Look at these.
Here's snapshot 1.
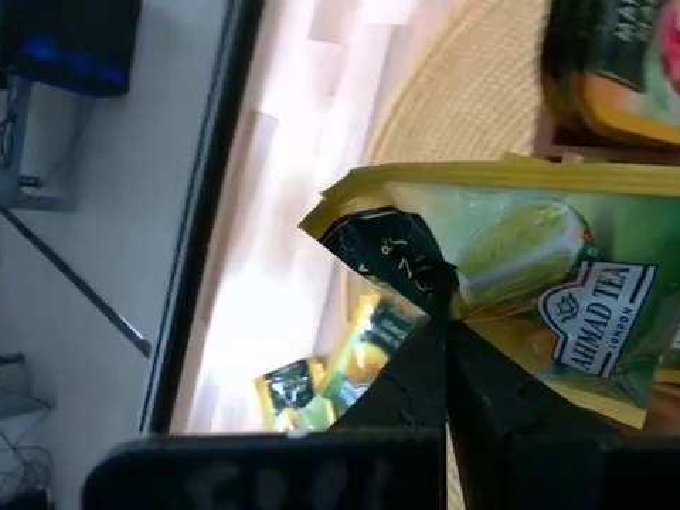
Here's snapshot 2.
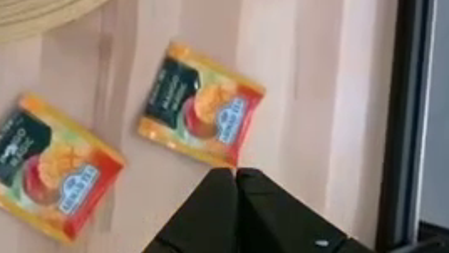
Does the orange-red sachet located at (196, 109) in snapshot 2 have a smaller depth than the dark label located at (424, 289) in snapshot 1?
no
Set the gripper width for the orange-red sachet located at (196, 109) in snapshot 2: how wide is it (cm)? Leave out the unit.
7.5
